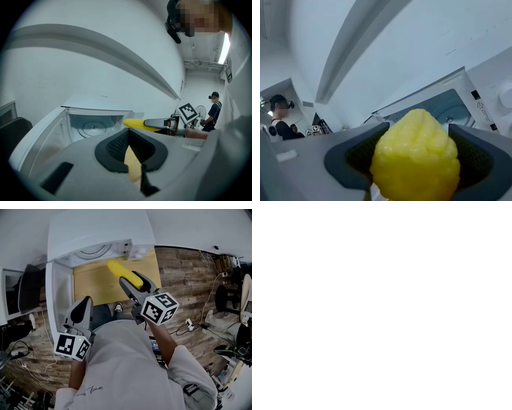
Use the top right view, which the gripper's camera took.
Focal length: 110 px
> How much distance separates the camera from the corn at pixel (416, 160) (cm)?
The camera is 7.6 cm from the corn at pixel (416, 160).
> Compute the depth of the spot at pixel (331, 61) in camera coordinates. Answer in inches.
Somewhere near 41.0 in.
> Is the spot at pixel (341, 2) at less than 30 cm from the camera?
No
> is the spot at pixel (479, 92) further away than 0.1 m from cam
Yes
